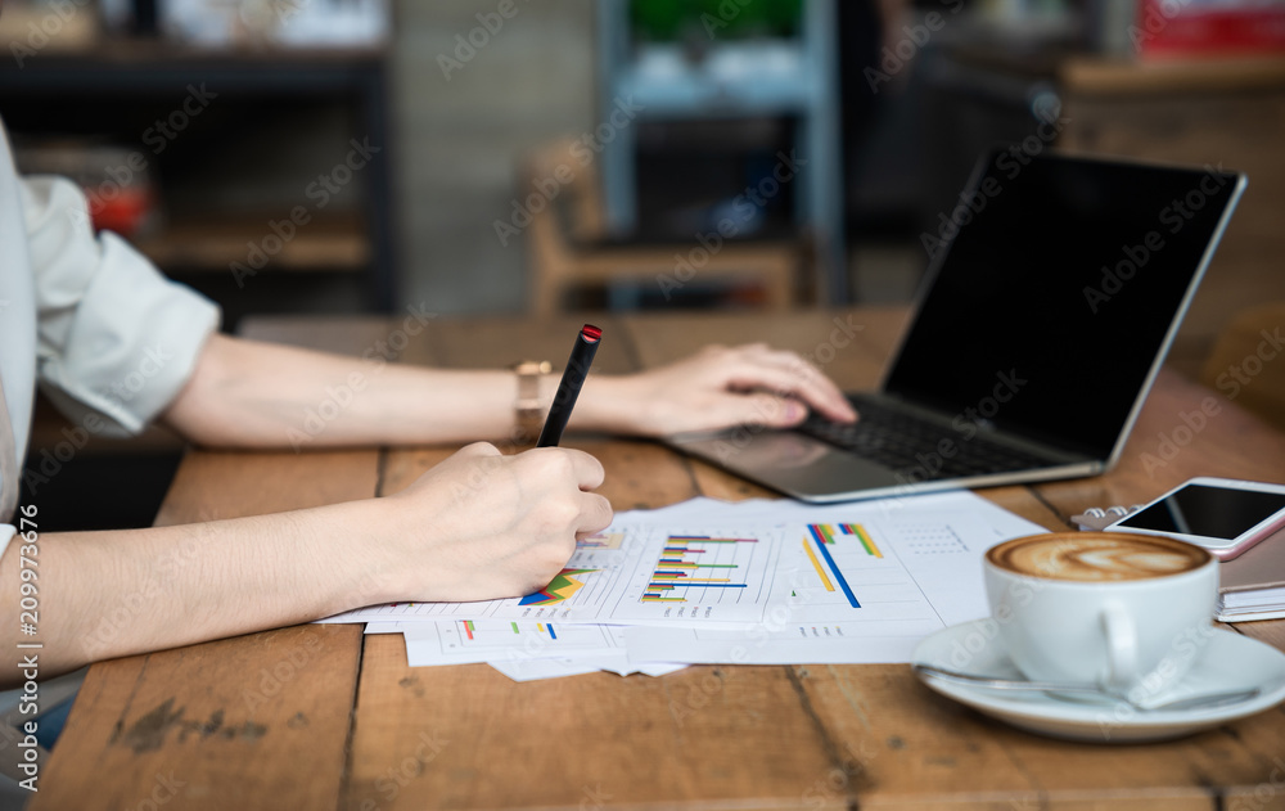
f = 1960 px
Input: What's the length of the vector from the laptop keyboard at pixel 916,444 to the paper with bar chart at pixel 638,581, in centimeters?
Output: approximately 29.5cm
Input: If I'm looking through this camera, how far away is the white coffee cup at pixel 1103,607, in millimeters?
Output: approximately 826mm
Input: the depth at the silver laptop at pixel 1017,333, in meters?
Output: approximately 1.292m
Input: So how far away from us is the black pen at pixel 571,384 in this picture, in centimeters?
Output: approximately 101.2cm
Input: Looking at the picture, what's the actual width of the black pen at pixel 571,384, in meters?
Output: approximately 0.010m
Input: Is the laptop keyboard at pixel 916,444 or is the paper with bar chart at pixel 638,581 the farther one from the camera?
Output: the laptop keyboard
